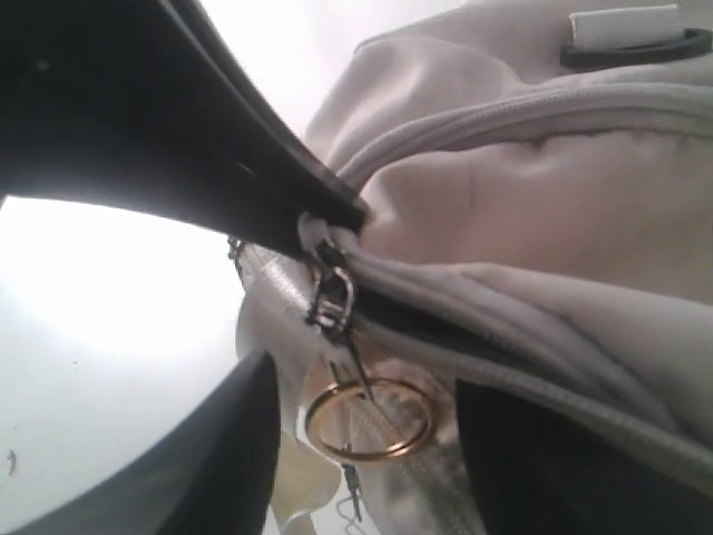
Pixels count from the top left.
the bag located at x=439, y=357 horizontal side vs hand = right
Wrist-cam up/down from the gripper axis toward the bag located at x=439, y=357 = up
